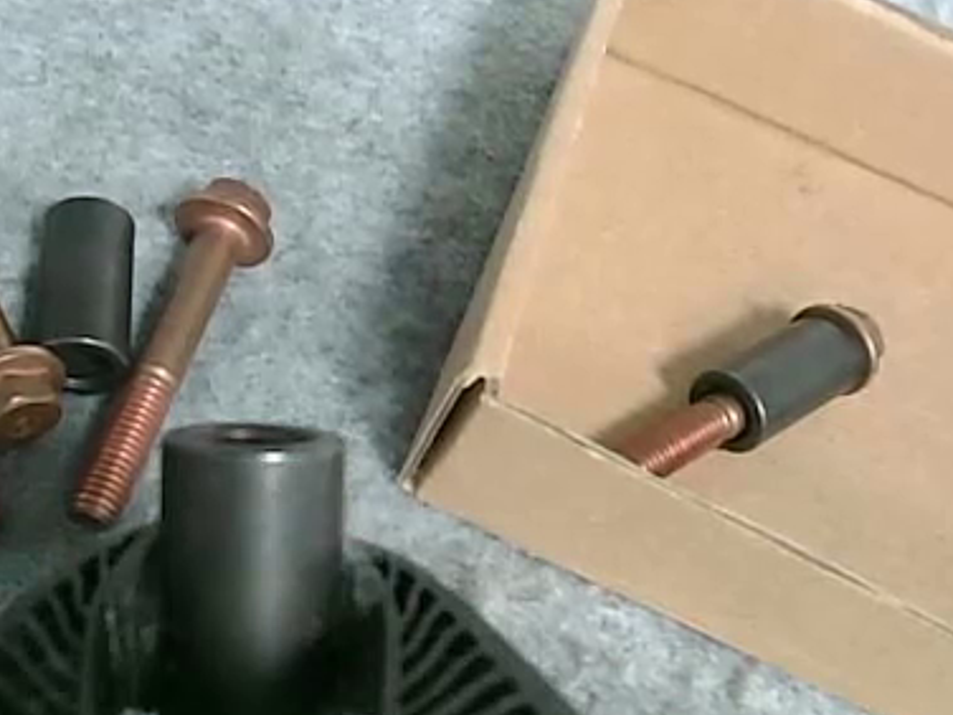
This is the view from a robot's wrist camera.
[INFO] which farther the upright black sleeve located at x=252, y=604 or the loose sleeve located at x=82, y=282: loose sleeve
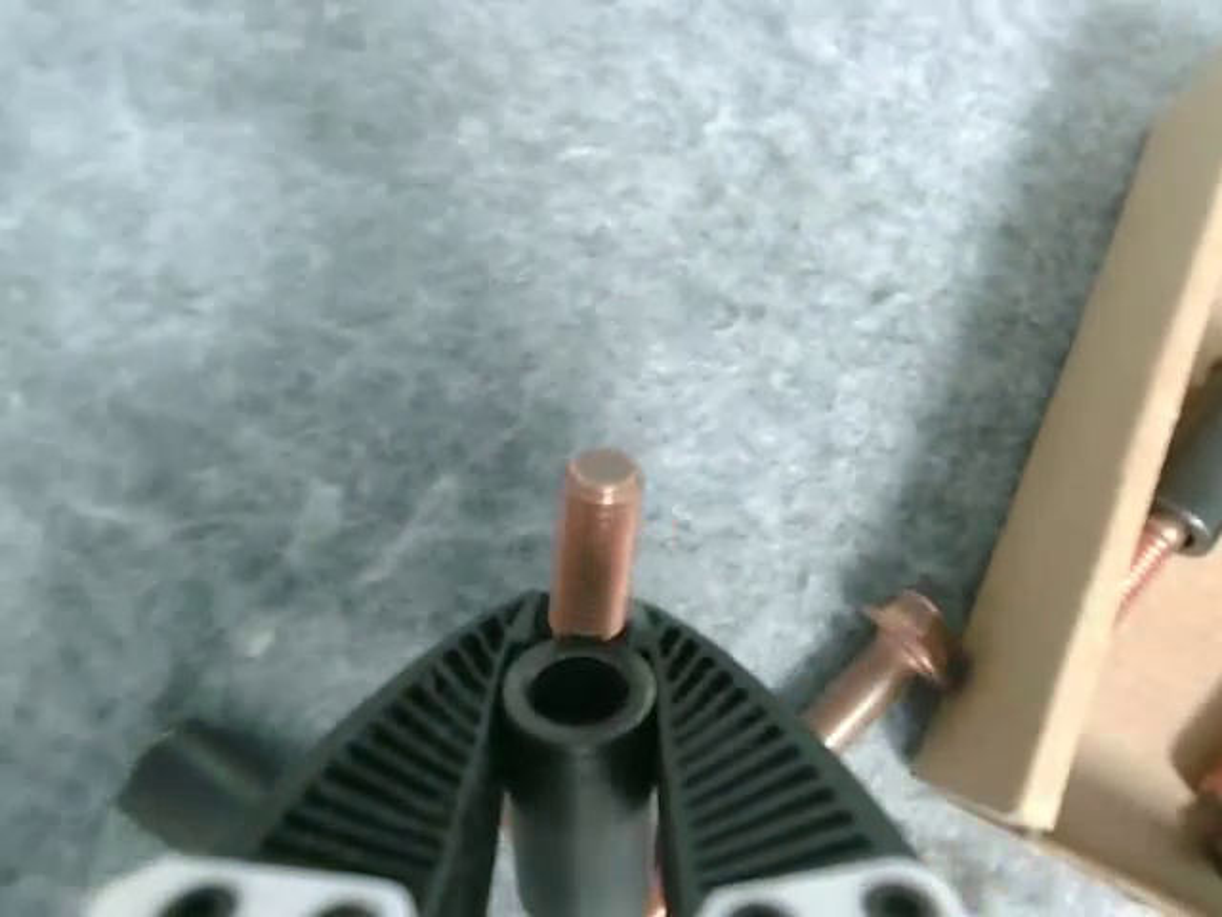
[INFO] which farther the copper bolt located at x=596, y=512 or the cardboard box located at x=1070, y=535: cardboard box
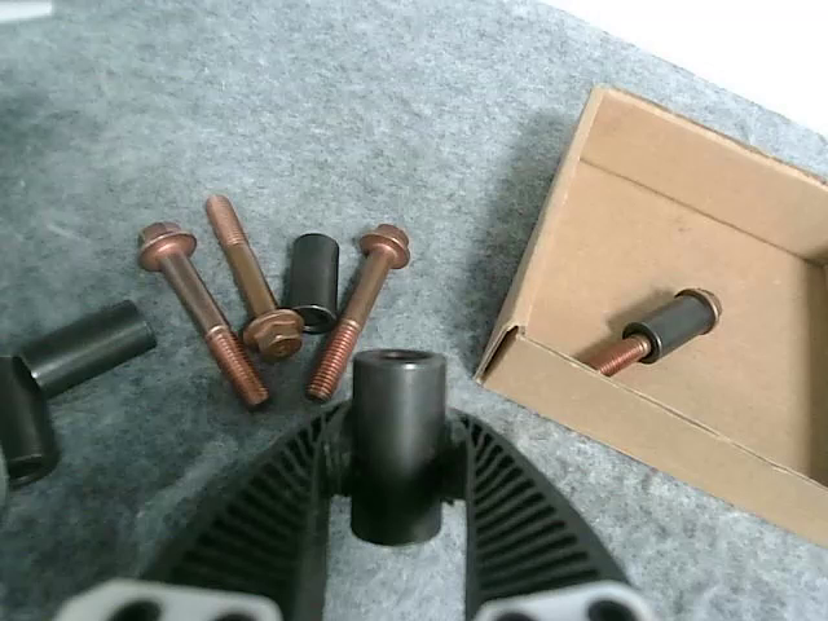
[INFO] which farther the short sleeve located at x=311, y=278 or the upright black sleeve located at x=399, y=375: short sleeve
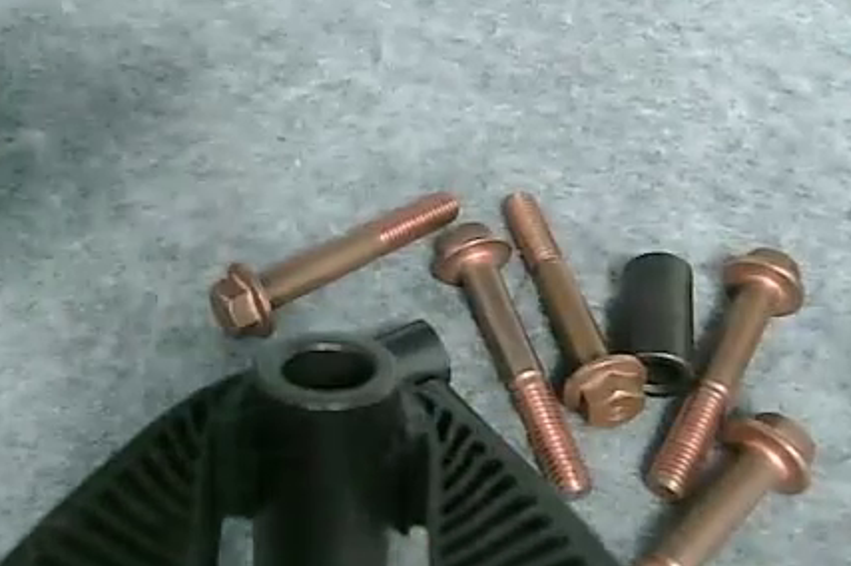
[INFO] which farther the loose sleeve located at x=652, y=315 or the black sleeve located at x=325, y=521: loose sleeve
